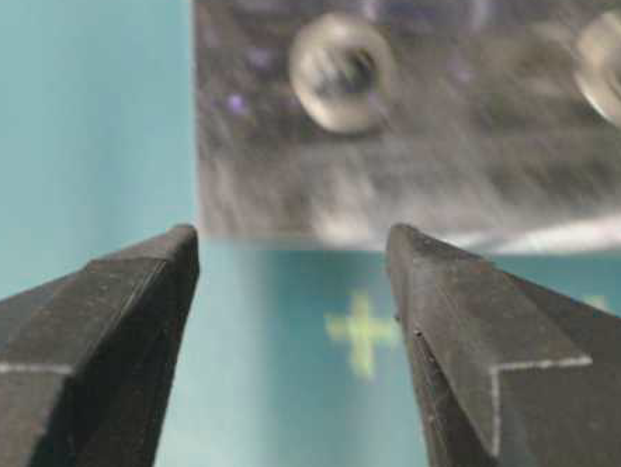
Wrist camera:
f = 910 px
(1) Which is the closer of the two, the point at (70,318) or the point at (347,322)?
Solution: The point at (70,318)
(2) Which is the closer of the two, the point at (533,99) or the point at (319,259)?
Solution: The point at (533,99)
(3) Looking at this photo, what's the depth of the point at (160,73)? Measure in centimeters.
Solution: 27.8 cm
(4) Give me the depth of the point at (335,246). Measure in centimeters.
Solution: 26.3 cm
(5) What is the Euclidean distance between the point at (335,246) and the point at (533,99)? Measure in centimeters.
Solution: 6.8 cm
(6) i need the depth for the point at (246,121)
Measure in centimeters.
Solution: 25.4 cm
